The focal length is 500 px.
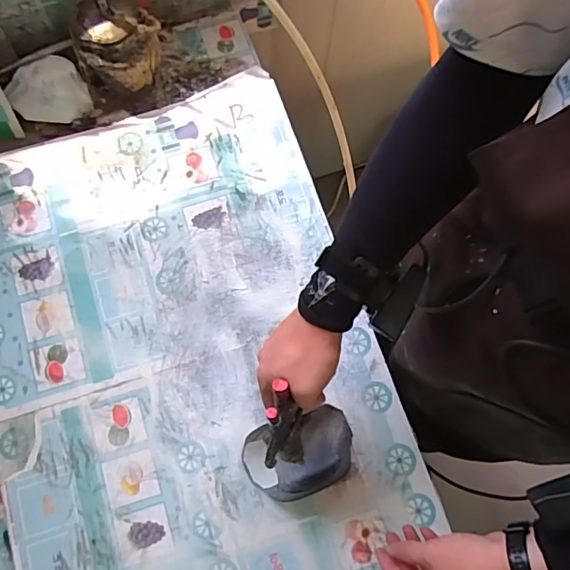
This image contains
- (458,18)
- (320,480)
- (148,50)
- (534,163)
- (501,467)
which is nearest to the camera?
(534,163)

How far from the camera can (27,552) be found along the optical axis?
0.600 meters

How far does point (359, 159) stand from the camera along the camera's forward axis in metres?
1.548

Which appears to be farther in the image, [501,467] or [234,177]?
[501,467]

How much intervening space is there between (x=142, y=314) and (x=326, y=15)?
26.96 inches

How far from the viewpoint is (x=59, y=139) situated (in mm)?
770

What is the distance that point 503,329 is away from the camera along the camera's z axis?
0.436m

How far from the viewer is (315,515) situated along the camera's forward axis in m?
0.638

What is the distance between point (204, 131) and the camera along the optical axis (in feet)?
2.571

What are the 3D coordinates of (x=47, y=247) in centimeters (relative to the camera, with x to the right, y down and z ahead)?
(-34.7, -5.4, 71.3)

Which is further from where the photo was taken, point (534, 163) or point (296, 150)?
point (296, 150)

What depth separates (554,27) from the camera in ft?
1.019

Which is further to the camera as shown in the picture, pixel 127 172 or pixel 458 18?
pixel 127 172

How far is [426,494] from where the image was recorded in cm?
64.9

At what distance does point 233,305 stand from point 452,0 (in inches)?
18.55

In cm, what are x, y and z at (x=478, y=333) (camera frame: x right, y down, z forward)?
(17.3, 4.5, 46.6)

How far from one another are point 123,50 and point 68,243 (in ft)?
0.929

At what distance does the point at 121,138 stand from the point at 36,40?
20.5 cm

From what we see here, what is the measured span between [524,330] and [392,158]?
0.590ft

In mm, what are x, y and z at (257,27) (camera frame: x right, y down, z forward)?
(-52, -468, 931)

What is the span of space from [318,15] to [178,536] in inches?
36.31

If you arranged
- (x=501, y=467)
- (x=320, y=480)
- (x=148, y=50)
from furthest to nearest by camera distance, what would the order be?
(x=501, y=467) > (x=148, y=50) > (x=320, y=480)

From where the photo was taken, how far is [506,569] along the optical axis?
0.446 m
